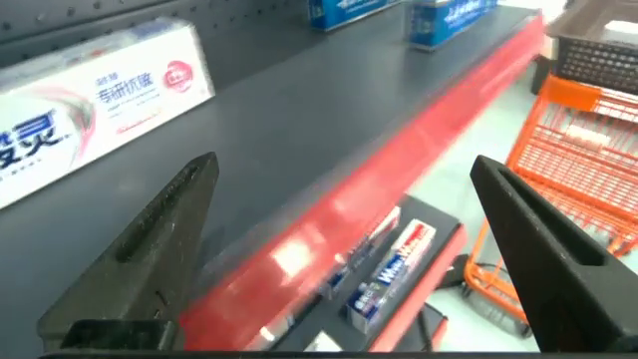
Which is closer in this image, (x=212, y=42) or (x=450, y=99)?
(x=450, y=99)

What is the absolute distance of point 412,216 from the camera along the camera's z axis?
693mm

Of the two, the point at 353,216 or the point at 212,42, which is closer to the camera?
the point at 353,216

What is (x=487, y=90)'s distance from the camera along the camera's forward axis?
13.03 inches

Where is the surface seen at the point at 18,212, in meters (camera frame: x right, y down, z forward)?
(-0.182, 0.017, 0.196)

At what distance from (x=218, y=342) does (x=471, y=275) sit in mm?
1104

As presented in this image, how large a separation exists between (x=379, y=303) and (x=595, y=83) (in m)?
0.514

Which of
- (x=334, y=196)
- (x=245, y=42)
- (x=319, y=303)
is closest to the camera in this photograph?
(x=334, y=196)

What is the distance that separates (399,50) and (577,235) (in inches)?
11.38

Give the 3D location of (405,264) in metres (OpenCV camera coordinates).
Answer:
(0.155, 0.143, 0.581)

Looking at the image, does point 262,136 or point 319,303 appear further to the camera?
point 319,303

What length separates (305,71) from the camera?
30.7 cm

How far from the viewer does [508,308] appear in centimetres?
100.9

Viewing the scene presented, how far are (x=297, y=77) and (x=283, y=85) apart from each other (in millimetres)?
18

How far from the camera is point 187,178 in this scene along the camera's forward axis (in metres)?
0.112

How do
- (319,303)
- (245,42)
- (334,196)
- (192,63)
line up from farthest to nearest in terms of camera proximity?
(319,303), (245,42), (192,63), (334,196)

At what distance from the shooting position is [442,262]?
648mm

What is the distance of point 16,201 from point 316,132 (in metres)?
0.196

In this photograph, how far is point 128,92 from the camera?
9.06 inches

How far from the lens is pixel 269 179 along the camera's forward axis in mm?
201

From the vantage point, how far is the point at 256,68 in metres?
0.318

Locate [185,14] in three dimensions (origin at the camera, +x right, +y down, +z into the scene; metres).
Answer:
(-0.133, -0.171, 0.325)

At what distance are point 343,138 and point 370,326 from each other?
1.353ft
